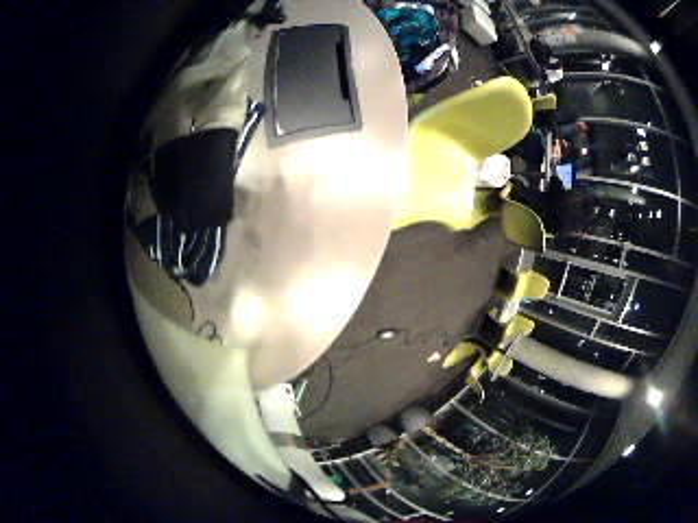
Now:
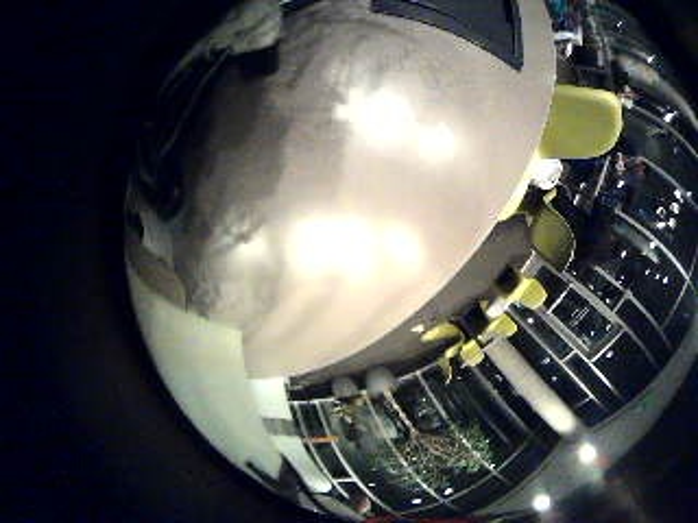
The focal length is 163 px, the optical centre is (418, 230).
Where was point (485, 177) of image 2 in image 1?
[358, 203]
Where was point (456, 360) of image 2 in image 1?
[487, 376]
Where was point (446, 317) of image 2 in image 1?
[458, 337]
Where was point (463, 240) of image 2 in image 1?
[364, 245]
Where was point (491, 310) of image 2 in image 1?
[504, 316]
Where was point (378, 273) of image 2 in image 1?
[311, 273]
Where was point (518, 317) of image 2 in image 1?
[533, 313]
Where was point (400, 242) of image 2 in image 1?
[317, 252]
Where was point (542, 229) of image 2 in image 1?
[509, 223]
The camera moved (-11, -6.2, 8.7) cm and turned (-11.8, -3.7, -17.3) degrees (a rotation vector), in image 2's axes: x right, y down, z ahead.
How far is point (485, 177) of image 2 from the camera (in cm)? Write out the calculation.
Match in image 1: (358, 203)
Lens distortion: small
With the camera's turn undone = (358, 203) rotated by (11.8, 3.7, 17.3) degrees = (382, 152)
Disparity in x = 382 - 485 = -103 px
Pixels from centre = 382 - 418 = -36 px
Depth = (focal length * move right - pixels from centre * move ahead) / disparity = (163 * (-11) - (-36) * 8.7) / (-103) = (-1793 - (-313.2)) / (-103) = -1479.8 / (-103) = 14.4 cm
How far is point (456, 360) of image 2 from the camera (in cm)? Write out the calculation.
Match in image 1: (487, 376)
Lens distortion: too large to triangulate
Depth ~ 315.7 cm
